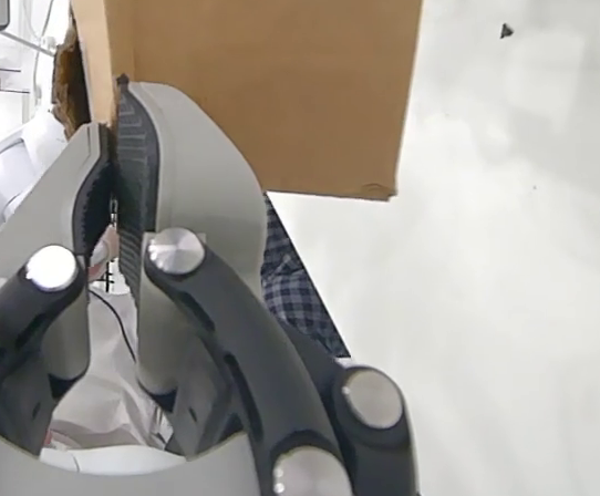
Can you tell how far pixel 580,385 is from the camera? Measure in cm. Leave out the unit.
26.5
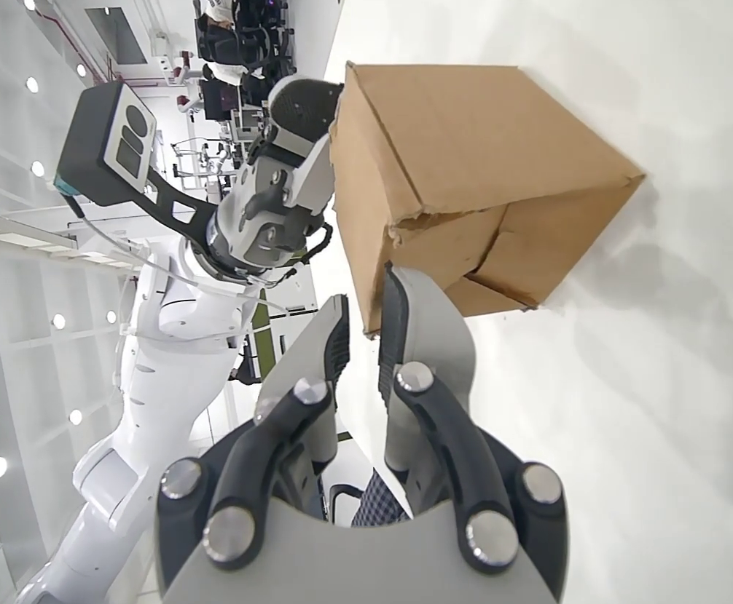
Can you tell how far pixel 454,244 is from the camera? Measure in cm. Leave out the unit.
12.4
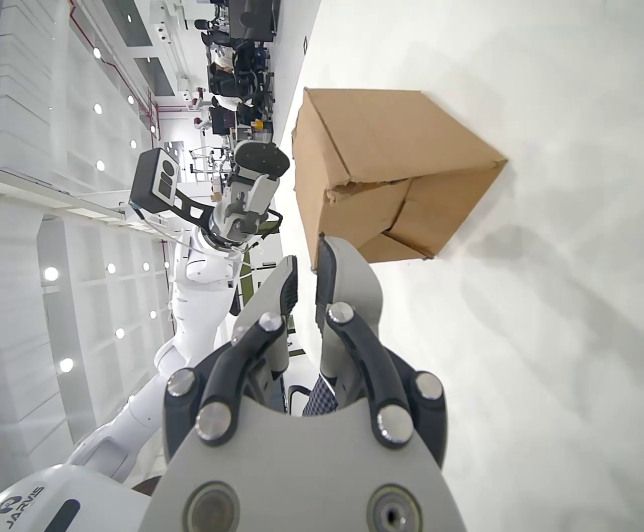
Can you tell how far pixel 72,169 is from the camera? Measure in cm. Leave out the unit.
385.5
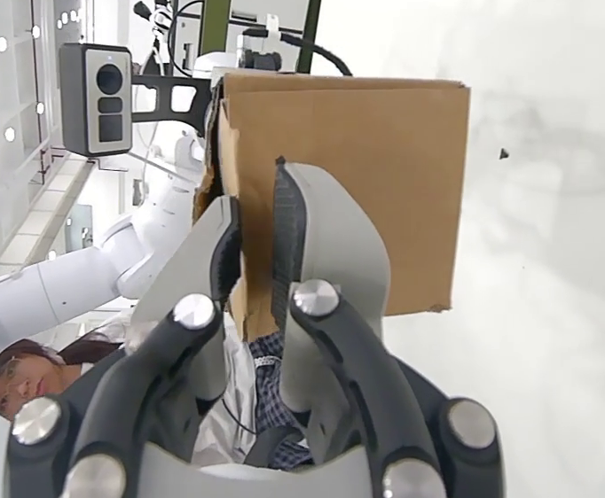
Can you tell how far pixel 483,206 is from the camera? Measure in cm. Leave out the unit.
31.3
